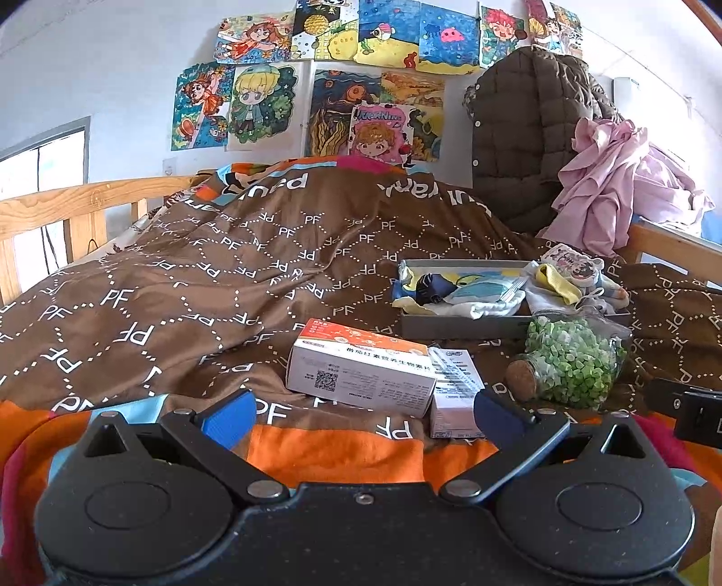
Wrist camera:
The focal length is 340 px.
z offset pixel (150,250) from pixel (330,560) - 45 cm
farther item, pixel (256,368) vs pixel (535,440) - pixel (256,368)
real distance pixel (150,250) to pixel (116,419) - 54 cm
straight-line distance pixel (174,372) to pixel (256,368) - 7 cm
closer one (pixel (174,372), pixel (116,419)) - pixel (116,419)
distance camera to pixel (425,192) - 84 cm
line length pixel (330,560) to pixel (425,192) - 88 cm
